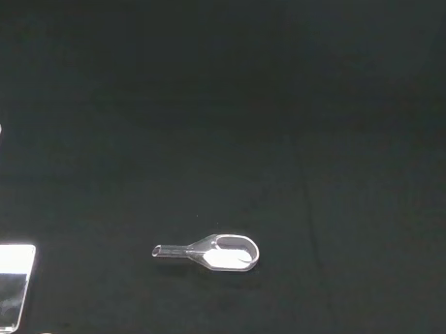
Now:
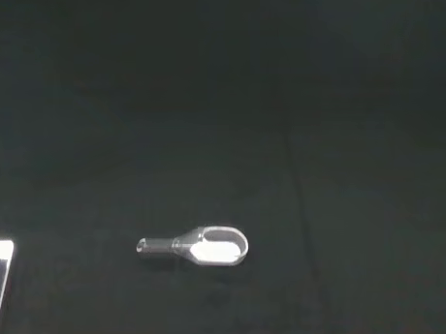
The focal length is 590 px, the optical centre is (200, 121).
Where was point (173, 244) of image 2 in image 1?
[187, 250]
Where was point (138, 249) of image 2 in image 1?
[153, 254]
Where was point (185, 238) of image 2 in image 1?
[199, 245]
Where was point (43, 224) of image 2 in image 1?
[62, 228]
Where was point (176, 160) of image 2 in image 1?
[190, 170]
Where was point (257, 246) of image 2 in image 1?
[267, 253]
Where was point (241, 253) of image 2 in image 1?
[252, 259]
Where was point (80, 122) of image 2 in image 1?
[98, 132]
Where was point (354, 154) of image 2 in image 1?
[361, 167]
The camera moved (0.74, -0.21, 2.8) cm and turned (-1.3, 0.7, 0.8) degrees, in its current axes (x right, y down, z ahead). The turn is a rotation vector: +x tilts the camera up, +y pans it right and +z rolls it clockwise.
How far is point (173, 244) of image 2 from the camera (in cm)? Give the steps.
Match in image 1: (187, 250)
Lens distortion: small
With the camera's turn undone = (187, 250) rotated by (1.3, -0.7, -0.8) degrees = (182, 236)
Parallax in x = 182 − 173 = 9 px, too small to triangulate
Depth by eye ≈ 57.1 cm
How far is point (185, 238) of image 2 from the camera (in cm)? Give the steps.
Match in image 1: (199, 245)
Lens distortion: small
With the camera's turn undone = (199, 245) rotated by (1.3, -0.7, -0.8) degrees = (193, 231)
Parallax in x = 193 − 185 = 8 px, too small to triangulate
Depth by eye ≈ 57.4 cm
